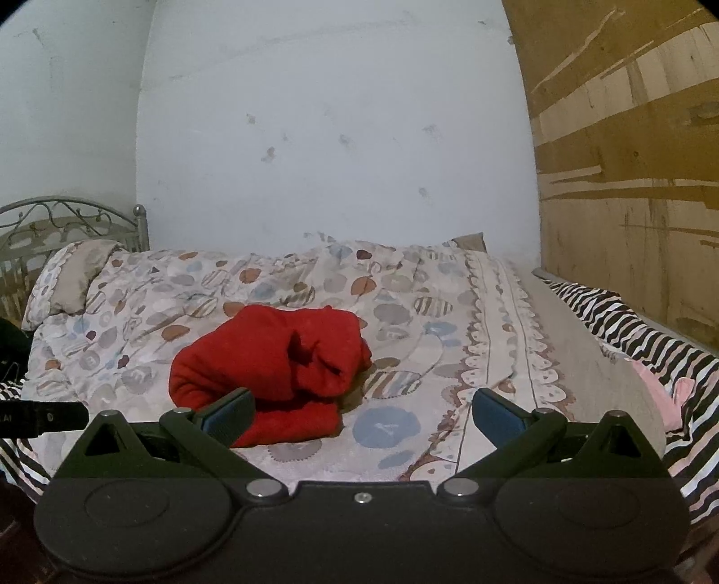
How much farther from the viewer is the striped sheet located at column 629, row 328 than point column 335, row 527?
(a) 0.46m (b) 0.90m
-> a
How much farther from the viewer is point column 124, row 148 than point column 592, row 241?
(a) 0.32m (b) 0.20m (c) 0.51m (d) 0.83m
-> c
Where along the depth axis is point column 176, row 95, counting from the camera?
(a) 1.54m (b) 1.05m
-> a
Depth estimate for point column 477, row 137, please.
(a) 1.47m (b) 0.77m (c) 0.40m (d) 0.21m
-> a
